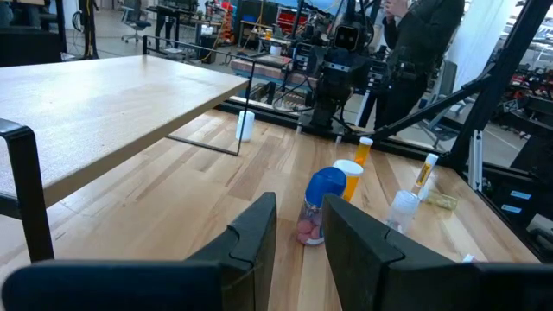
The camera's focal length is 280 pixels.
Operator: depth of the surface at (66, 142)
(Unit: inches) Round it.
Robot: ~7 inches.
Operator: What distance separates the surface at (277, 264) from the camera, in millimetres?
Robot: ~310 millimetres.
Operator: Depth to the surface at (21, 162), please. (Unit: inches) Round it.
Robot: ~5 inches.
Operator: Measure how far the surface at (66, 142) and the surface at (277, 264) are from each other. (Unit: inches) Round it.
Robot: ~9 inches.
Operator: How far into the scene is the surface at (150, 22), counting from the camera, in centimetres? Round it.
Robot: ~357 centimetres.
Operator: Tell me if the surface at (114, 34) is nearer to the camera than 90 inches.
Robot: No.
